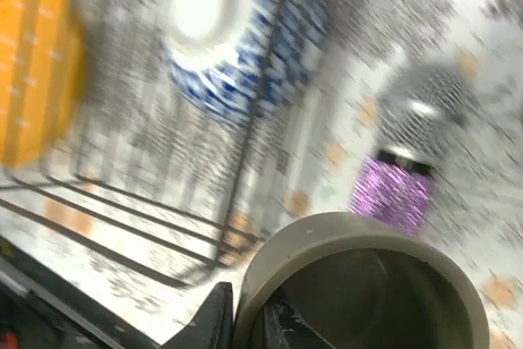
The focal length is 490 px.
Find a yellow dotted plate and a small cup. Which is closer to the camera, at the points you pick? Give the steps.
Yellow dotted plate: at (32, 74), depth ≈ 48.5 cm
Small cup: at (221, 30), depth ≈ 28.2 cm
Depths: 28.2 < 48.5
Answer: small cup
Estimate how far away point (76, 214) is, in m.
0.470
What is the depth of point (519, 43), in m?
0.270
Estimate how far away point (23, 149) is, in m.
0.492
